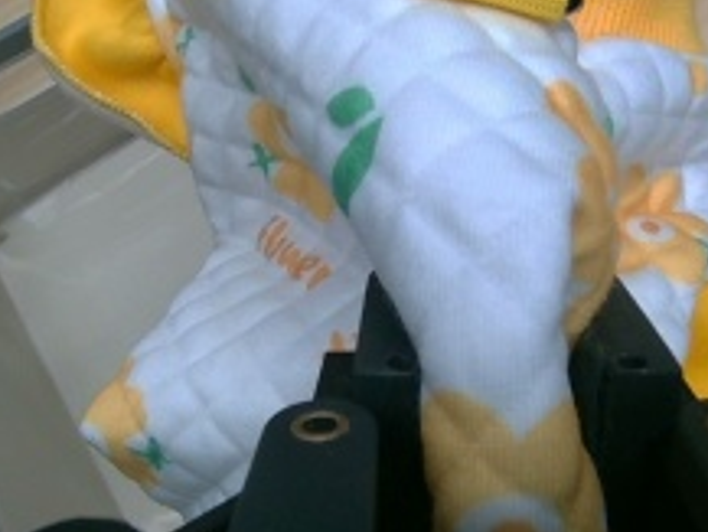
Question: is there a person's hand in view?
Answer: no, there's no hand in view.

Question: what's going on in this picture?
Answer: a black gripper is holding a piece of white quilted fabric printed with orange-yellow flowers and green leaves, with some plain yellow fabric around it.

Question: What distance is there between the cloth located at column 458, row 194 and the point at column 569, row 252?
Answer: 1.4 cm

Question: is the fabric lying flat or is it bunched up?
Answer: it's bunched up and draped, with a fold of it between the gripper's jaws.

